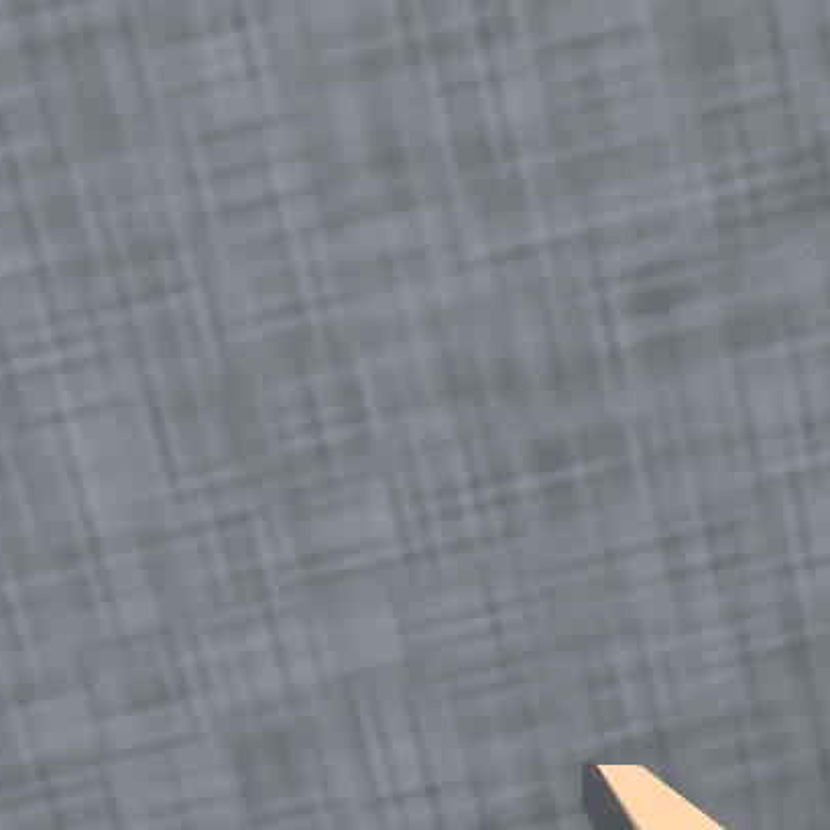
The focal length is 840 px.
pixel x=529, y=401 left/right from fingers: right: 5.4 centimetres
lateral correction for pixel x=753, y=383: right
TCP to pixel x=753, y=383 along tool axis: 7.0 centimetres
fingertip advance needed to reach pixel x=529, y=401: 6.9 centimetres
